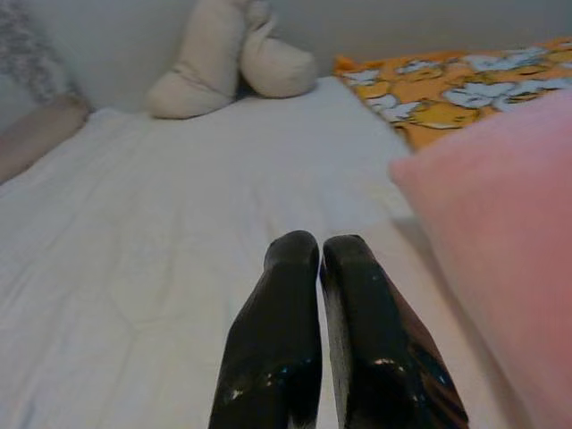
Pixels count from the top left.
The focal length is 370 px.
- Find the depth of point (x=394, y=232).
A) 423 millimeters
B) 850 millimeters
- A
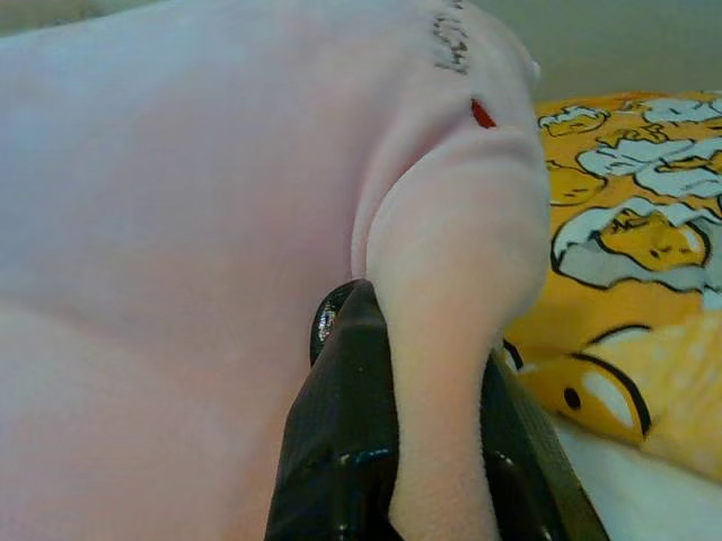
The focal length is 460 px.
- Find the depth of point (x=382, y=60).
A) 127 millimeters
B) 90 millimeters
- A
